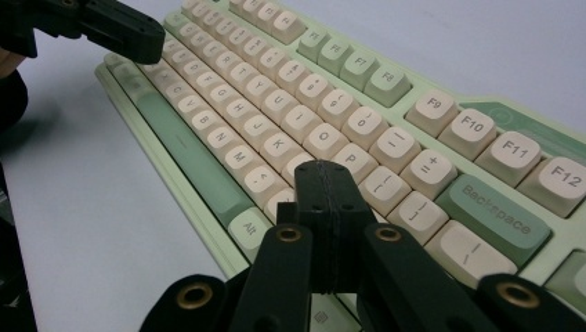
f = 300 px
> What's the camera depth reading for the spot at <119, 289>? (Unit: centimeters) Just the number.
16.0
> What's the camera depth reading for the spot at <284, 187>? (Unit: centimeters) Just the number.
14.3
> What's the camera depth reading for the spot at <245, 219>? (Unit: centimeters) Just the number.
13.8
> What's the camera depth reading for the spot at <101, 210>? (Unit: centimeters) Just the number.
19.0
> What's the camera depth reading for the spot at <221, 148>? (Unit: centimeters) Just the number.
16.1
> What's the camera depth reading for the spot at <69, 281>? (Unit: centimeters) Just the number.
16.7
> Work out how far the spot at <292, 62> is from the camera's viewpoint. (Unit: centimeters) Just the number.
18.0
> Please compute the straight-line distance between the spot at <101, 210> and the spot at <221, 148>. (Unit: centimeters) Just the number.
9.6
